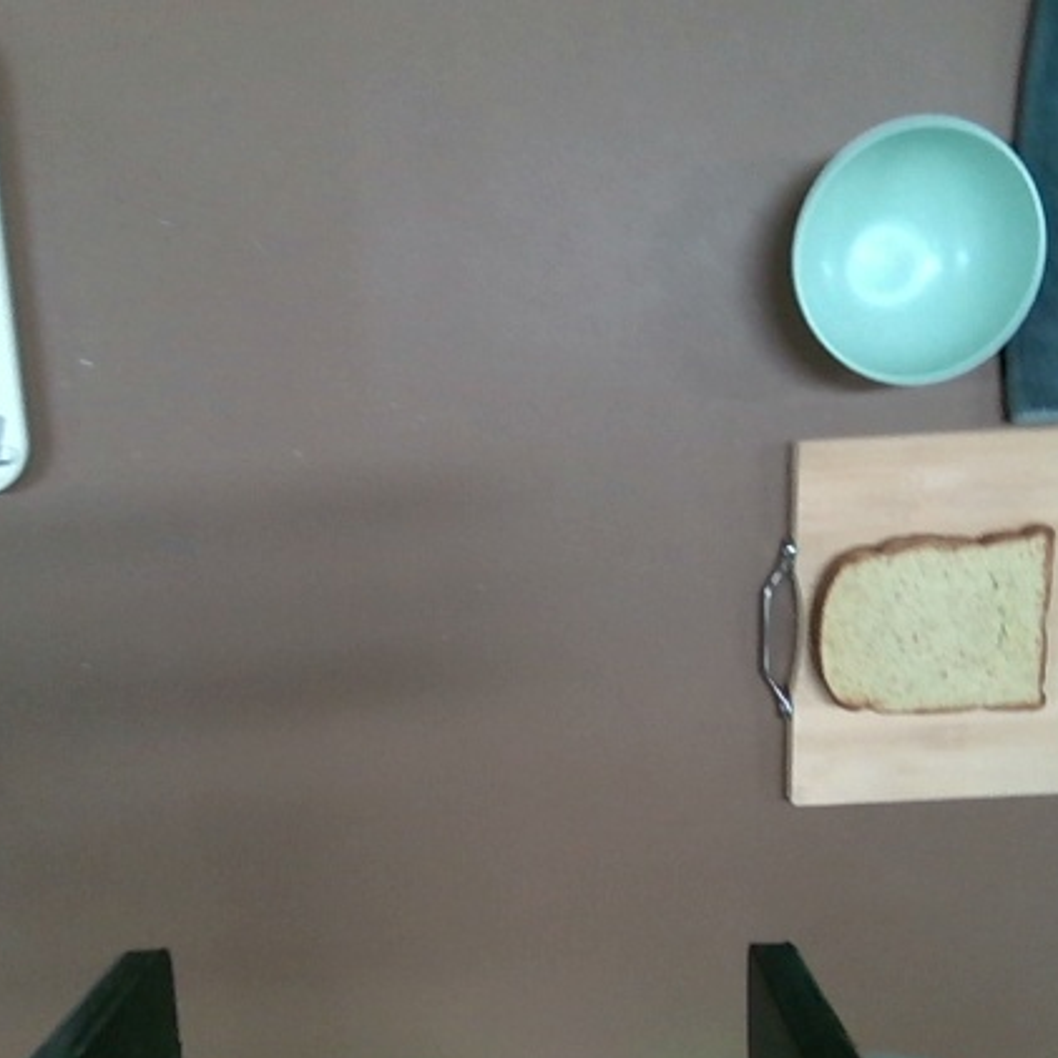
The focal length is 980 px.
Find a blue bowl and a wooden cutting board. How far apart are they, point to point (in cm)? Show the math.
Blue bowl: pixel (921, 232), depth ≈ 54.4 cm
Wooden cutting board: pixel (860, 491), depth ≈ 58.3 cm
Offset across the image ≈ 14.3 cm
Depth offset = 58.3 - 54.4 = 3.9 cm
Total distance = √(offset across the image² + depth offset²) = √(14.3² + 3.9²) = 14.8 cm
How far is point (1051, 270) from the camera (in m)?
0.558
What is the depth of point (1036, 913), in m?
0.663
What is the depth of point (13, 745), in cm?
63.2
